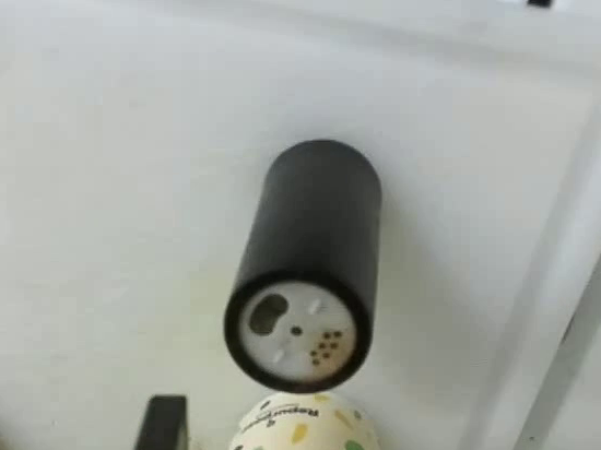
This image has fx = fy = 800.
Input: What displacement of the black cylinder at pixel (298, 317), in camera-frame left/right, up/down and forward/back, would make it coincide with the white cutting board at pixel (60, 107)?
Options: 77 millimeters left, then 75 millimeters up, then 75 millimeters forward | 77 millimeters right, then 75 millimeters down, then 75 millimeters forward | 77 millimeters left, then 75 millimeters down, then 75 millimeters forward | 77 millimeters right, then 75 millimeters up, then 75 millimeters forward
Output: 77 millimeters left, then 75 millimeters up, then 75 millimeters forward
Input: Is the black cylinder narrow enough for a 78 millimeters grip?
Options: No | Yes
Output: Yes
